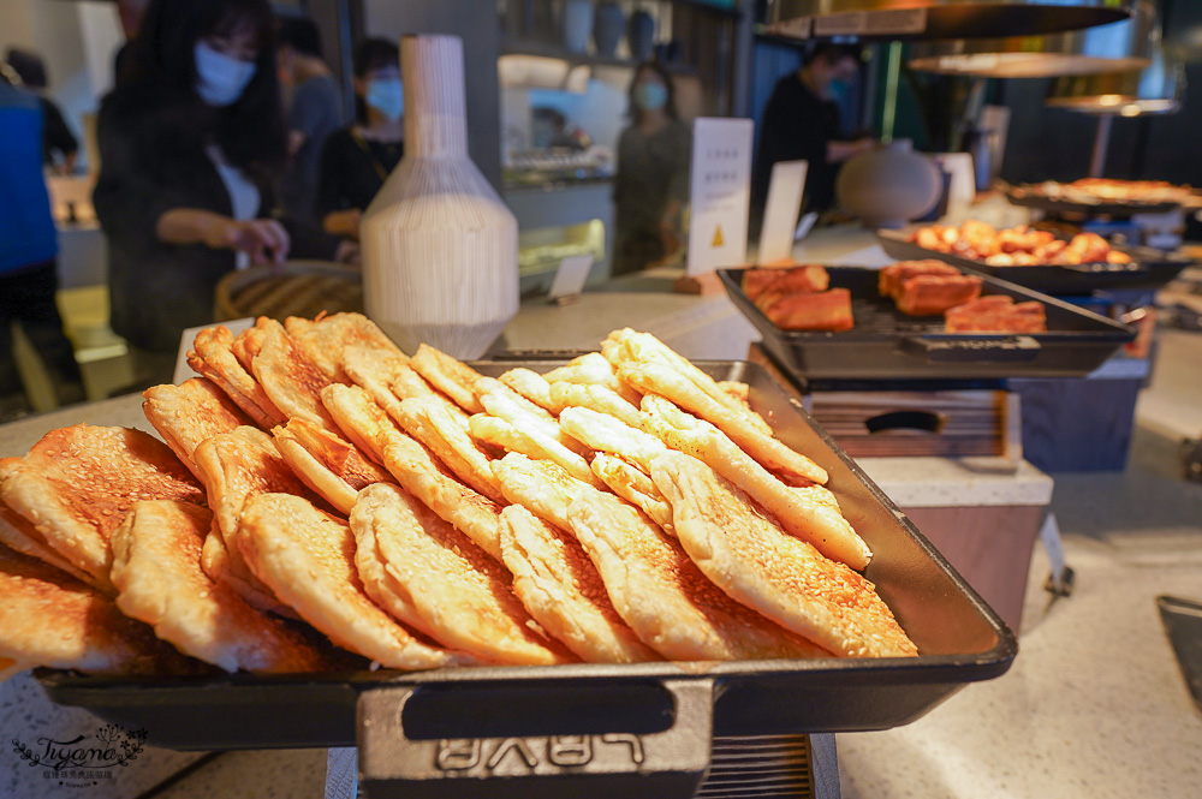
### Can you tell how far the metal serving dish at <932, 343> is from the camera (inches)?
28.8 inches.

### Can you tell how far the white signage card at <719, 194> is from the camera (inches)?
46.4 inches.

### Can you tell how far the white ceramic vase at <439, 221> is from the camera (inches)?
29.7 inches.

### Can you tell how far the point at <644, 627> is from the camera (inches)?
16.2 inches.

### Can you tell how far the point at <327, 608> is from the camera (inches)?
15.6 inches.

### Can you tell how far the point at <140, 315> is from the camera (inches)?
53.9 inches.

